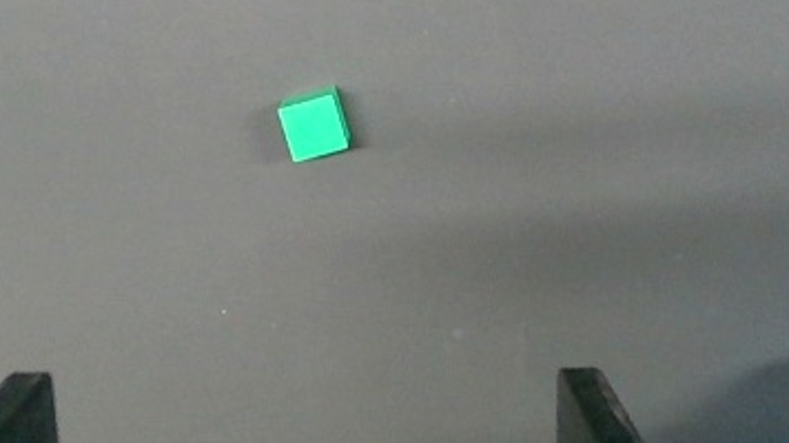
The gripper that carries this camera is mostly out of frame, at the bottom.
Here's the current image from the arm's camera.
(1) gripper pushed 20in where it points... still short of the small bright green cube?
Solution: no
